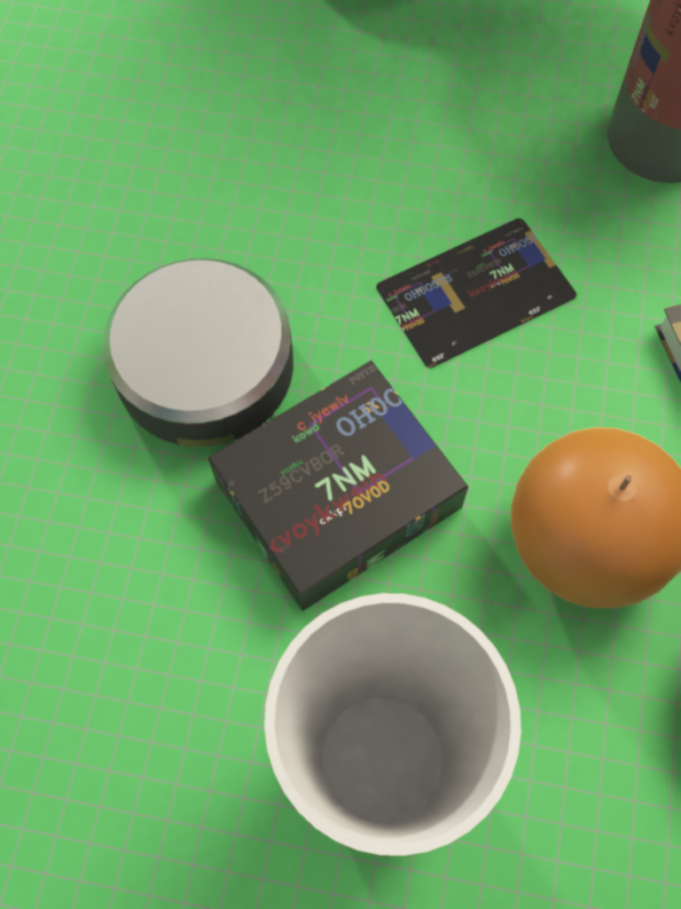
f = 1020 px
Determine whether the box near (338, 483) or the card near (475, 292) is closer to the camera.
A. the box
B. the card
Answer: A. the box
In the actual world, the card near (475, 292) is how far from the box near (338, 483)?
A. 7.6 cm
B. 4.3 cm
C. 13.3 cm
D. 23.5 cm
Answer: C. 13.3 cm
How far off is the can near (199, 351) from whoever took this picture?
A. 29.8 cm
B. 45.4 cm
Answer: B. 45.4 cm
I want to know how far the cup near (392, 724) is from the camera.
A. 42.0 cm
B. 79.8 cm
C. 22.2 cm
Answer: A. 42.0 cm
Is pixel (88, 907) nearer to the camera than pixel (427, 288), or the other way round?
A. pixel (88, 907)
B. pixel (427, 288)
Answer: A. pixel (88, 907)
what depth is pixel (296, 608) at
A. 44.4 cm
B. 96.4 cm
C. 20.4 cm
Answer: A. 44.4 cm
